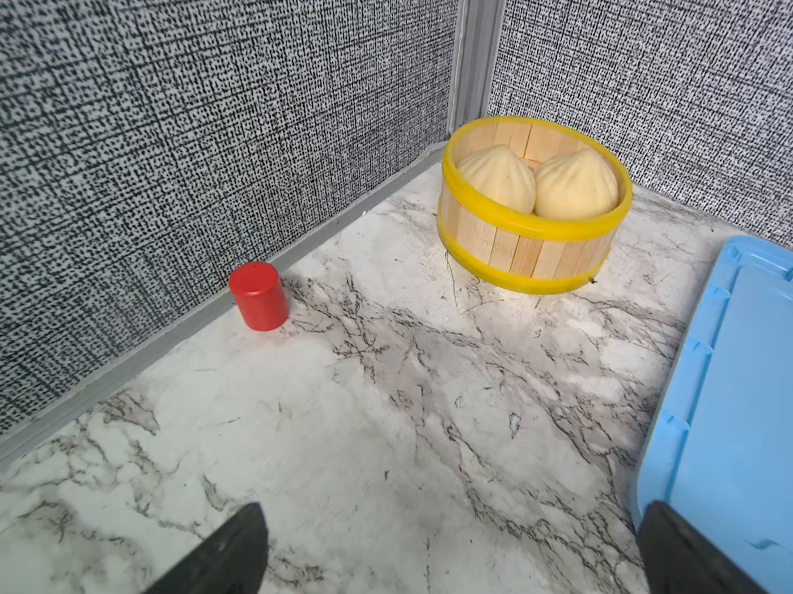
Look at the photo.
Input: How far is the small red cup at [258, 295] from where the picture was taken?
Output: 0.242 meters.
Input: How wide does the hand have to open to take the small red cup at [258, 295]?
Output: 0.031 meters.
